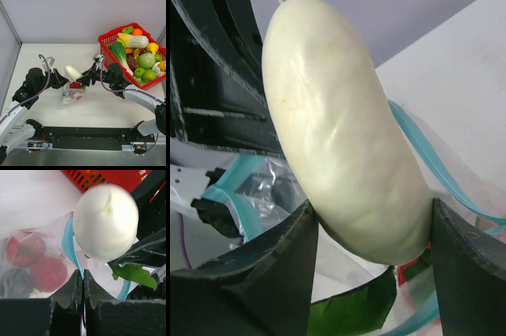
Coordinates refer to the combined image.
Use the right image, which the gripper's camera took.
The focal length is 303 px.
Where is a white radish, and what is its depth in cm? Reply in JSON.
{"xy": [347, 140], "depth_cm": 10.8}
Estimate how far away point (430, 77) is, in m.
0.547
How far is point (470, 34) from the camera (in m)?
0.560
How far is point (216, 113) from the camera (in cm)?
17.5
